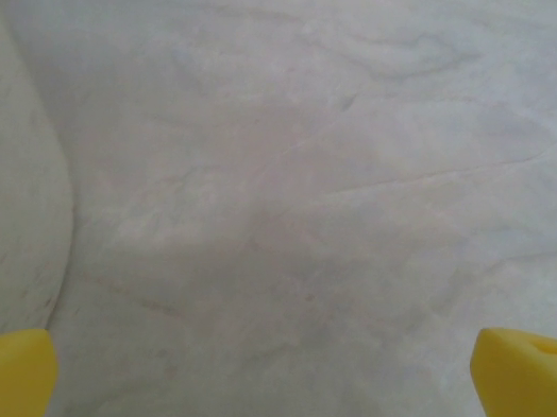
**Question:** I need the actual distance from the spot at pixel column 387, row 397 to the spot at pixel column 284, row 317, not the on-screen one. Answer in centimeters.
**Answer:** approximately 4.3 cm

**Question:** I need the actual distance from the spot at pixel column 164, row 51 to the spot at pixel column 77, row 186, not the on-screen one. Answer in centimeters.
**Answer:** approximately 8.7 cm

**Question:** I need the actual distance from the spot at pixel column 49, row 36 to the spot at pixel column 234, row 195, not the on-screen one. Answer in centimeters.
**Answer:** approximately 13.7 cm

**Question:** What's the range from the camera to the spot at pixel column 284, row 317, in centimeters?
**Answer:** approximately 15.3 cm

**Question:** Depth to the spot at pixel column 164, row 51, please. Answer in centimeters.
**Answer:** approximately 21.0 cm

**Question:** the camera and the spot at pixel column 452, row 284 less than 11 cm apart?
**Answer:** no

